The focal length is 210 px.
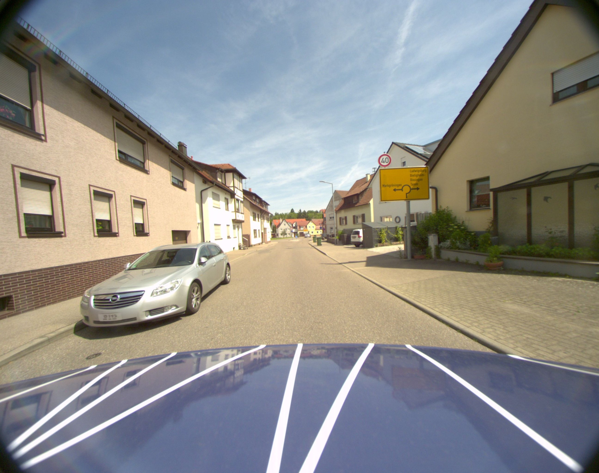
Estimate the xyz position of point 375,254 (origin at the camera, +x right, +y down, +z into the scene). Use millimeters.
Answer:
(4799, 991, 13550)

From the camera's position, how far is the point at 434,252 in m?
9.00

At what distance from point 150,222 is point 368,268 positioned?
9902 mm

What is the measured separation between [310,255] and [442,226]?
30.7 feet

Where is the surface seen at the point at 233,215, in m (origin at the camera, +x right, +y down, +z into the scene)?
(-7.39, -2.57, 23.15)

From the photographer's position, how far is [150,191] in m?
9.53

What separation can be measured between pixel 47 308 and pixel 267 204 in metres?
41.8

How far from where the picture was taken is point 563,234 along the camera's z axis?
6471mm

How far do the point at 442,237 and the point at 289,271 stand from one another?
22.3ft

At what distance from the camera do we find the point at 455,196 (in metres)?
9.34

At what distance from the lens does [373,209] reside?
27.7 m

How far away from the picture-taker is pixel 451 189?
31.0ft

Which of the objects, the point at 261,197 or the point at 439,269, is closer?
the point at 439,269

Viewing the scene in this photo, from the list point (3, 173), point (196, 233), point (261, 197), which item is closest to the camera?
point (3, 173)

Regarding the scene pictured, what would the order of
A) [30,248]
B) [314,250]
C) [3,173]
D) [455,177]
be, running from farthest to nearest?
[314,250], [455,177], [30,248], [3,173]

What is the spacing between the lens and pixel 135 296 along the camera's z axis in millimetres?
3576

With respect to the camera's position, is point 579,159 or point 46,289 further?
point 579,159

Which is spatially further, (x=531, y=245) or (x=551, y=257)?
(x=531, y=245)

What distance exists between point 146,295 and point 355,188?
35606 millimetres

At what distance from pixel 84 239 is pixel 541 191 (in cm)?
1335

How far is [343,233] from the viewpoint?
84.5 ft

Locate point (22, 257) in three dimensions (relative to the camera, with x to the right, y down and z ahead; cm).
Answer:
(-617, 41, 467)

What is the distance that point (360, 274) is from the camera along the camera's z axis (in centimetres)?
824
